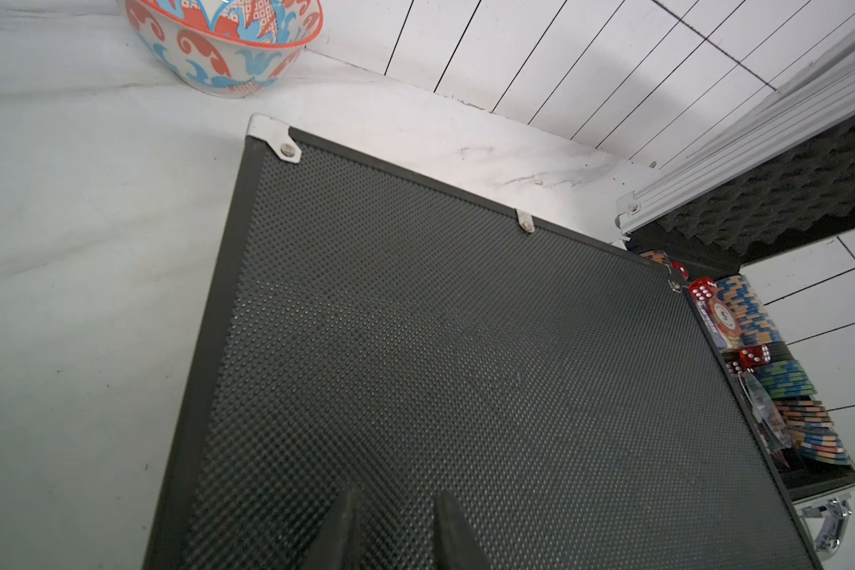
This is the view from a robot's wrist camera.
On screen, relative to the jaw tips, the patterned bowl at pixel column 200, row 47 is higher.
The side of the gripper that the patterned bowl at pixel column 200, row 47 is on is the left.
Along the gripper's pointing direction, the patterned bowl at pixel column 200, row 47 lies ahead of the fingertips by 0.171 m.
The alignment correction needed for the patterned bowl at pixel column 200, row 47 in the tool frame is 0.096 m left and 0.120 m up.
